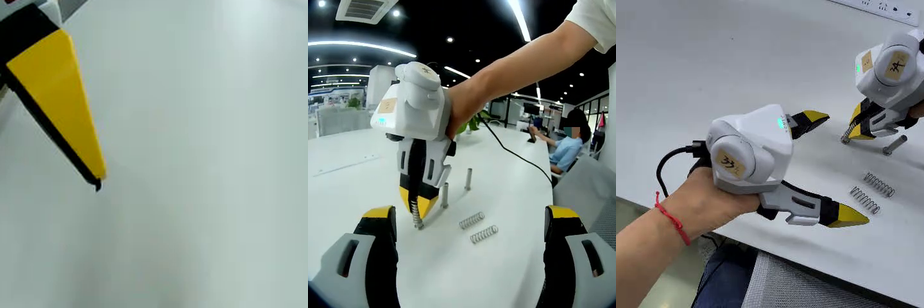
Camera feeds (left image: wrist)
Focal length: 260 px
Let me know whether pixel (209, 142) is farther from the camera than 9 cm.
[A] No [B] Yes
[B]

